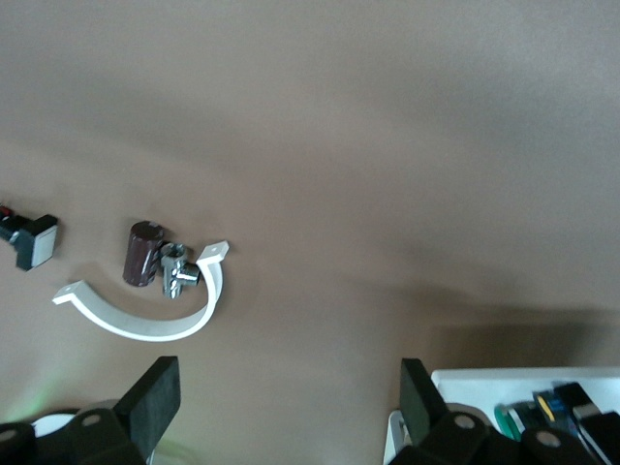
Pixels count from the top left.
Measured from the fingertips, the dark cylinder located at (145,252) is 236 mm away.
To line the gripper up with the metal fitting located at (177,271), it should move 123 mm to the left and 10 mm up.
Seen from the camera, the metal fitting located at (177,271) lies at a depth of 367 mm.
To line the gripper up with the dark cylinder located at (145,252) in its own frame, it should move 144 mm to the left and 32 mm up.
